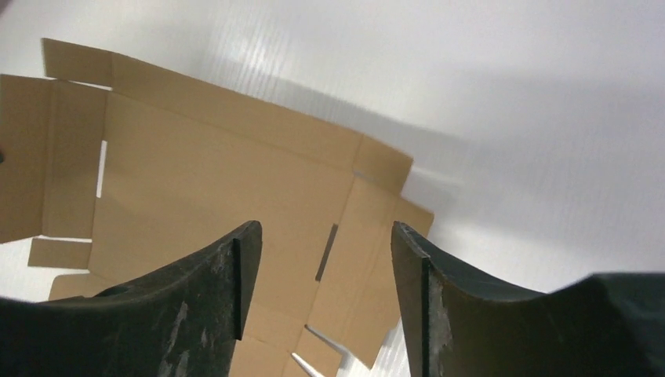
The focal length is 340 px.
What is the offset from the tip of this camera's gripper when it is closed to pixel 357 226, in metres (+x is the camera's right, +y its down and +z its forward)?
(0.020, 0.013, 0.122)

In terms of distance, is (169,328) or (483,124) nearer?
(169,328)

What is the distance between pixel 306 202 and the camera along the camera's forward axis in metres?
0.280

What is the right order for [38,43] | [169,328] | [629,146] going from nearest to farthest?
[169,328] → [629,146] → [38,43]

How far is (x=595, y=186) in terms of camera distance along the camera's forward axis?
23.8cm

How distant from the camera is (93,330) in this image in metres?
0.051

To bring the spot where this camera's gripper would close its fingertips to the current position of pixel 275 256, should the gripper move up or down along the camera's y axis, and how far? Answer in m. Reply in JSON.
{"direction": "down", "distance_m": 0.039}

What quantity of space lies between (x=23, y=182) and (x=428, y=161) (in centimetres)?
29.9

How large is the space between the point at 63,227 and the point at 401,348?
0.969 feet

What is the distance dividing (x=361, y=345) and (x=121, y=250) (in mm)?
231

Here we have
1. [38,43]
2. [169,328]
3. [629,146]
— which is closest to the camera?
[169,328]

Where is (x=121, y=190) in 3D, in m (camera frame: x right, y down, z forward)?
(-0.193, 0.003, 0.300)

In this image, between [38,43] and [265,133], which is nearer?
[265,133]

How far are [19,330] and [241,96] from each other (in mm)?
254

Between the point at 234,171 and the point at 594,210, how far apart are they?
0.275 metres

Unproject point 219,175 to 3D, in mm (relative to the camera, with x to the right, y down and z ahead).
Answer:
(-102, -10, 290)

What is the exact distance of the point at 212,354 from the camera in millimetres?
99

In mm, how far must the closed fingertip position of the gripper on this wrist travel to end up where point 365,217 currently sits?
124

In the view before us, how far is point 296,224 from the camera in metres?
0.281

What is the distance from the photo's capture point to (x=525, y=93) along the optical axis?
24.8 centimetres

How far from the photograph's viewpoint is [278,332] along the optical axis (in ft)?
0.929

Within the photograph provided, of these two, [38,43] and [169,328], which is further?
[38,43]

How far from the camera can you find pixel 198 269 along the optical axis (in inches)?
3.61

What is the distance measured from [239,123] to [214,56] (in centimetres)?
7.1

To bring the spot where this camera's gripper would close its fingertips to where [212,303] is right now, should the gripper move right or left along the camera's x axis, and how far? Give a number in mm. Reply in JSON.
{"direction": "left", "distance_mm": 31}

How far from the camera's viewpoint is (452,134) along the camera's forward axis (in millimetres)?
258

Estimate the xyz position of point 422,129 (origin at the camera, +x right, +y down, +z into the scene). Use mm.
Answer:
(64, -44, 263)
